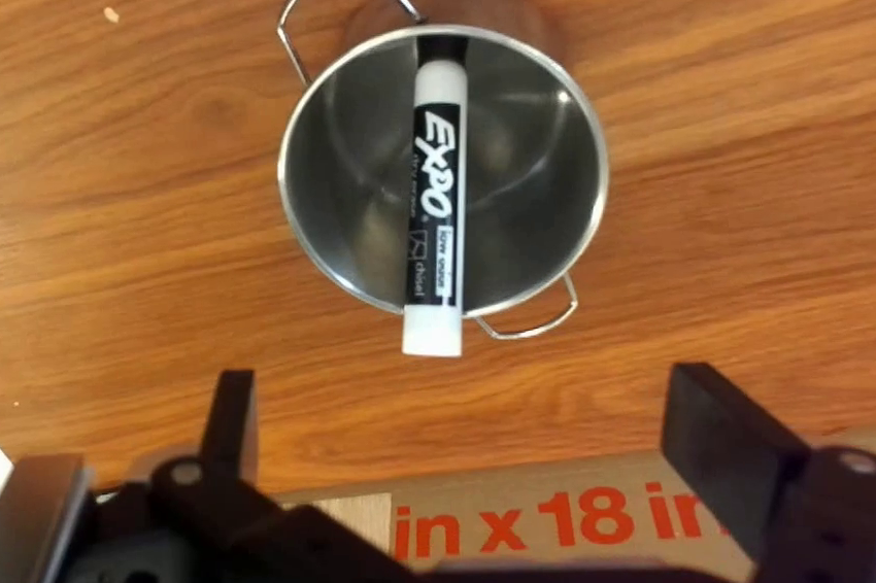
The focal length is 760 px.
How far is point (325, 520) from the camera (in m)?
0.096
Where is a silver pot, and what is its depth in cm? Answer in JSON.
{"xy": [536, 148], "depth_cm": 26.4}
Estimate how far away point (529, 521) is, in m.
0.370
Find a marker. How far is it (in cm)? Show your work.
Position in the image: (436, 231)
Endpoints: (412, 194), (464, 197)
Span in the image = sqrt((464 - 412)**2 + (197 - 194)**2) = 52 px
True span ~ 1.5 cm
Distance = focal length * true span / span in the image = 760 * 1.5 / 52 = 21.9 cm
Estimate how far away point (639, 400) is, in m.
0.364
